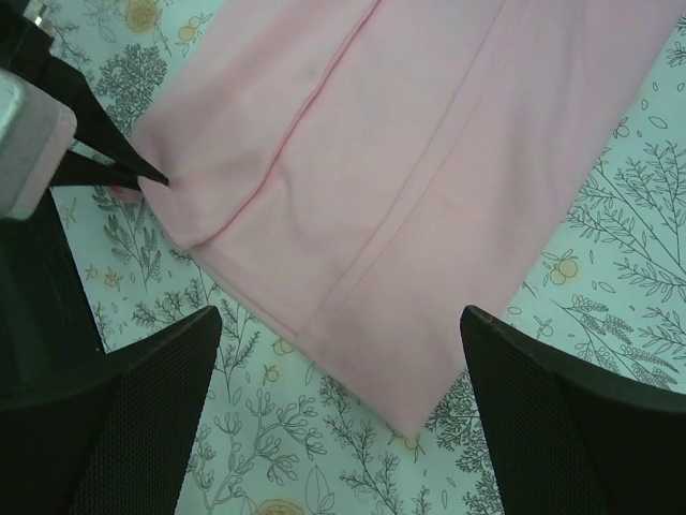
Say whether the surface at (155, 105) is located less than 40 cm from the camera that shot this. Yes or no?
yes
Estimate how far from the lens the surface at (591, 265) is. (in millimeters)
around 229 mm
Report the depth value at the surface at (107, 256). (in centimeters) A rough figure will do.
around 28 cm
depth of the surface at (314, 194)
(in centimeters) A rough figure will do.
around 26 cm
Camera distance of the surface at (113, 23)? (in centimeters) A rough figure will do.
around 31 cm
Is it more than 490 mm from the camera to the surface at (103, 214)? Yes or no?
no
